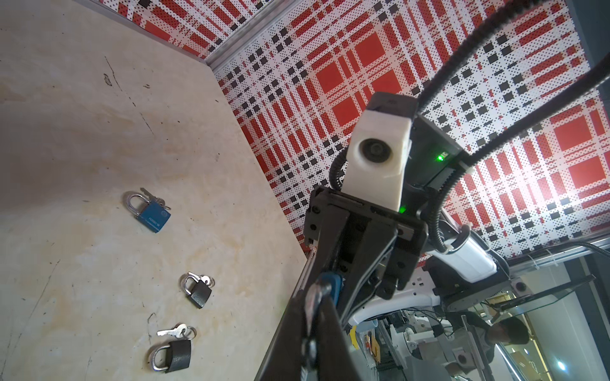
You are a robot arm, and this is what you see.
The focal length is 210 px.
which nearer the point at (417, 299) or the point at (390, 27)	The point at (417, 299).
viewer distance to the point at (54, 223)	0.241 metres.
measured distance the point at (54, 223) to the point at (390, 27)	0.821 metres.
the point at (292, 59) distance to camera	0.716 metres.
depth reading for the point at (370, 46)	0.660 metres.
lens-to-point at (539, 254) distance	0.656 metres.
point-to-point distance the point at (180, 41)–the point at (539, 254)	1.232 metres.
the point at (180, 41) camera depth	0.625 metres.
